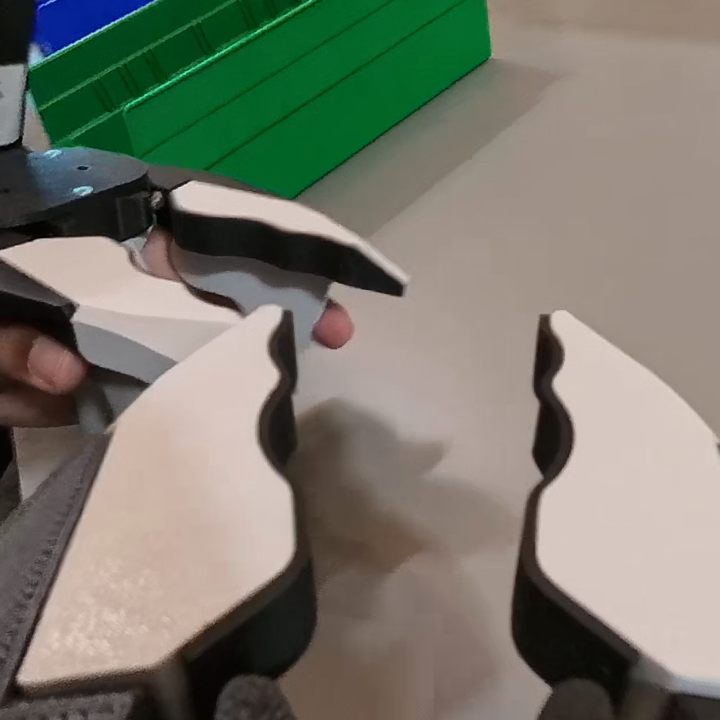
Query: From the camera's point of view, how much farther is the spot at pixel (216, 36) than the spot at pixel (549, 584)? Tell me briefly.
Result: Looks like 48.5 cm.
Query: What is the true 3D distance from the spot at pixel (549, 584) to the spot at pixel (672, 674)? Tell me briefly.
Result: 1.5 cm
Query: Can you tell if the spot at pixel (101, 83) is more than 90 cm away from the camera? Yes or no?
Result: no
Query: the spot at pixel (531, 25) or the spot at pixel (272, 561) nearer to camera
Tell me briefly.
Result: It's the spot at pixel (272, 561).
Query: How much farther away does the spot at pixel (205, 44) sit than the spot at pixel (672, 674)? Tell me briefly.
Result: I'd say 49.2 cm.
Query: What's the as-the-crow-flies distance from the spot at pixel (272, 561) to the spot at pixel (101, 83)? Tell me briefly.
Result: It's about 53.5 cm.
